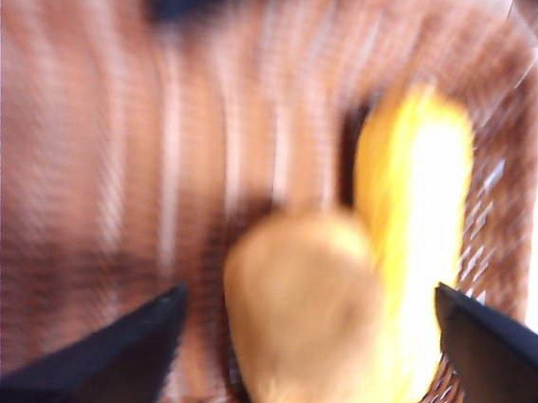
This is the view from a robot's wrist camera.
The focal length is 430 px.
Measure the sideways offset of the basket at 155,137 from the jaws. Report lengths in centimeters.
left by 6.6 centimeters
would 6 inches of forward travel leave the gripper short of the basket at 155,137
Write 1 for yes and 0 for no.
0
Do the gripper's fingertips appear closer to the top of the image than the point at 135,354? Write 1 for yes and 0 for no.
1
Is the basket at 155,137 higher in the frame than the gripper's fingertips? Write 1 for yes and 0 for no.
1
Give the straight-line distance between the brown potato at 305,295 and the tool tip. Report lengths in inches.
1.2 inches
